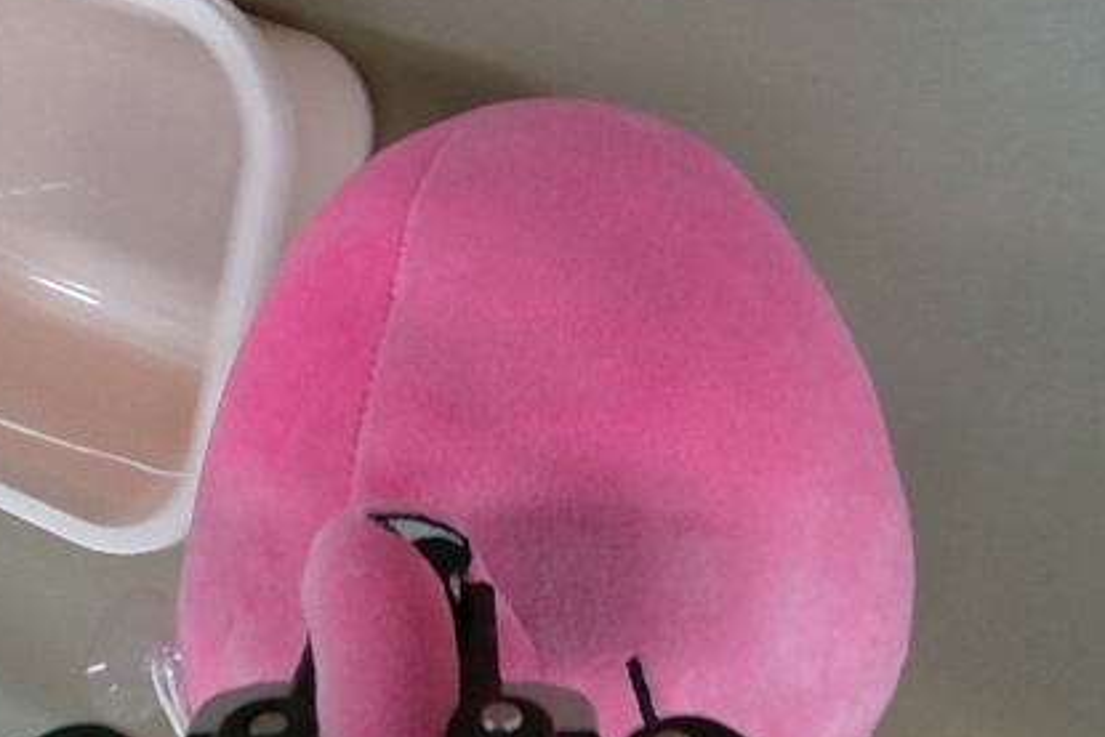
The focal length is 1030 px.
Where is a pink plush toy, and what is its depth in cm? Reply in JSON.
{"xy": [544, 336], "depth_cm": 17.7}
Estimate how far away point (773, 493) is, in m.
0.170
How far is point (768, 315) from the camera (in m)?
0.187
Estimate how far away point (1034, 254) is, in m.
0.406
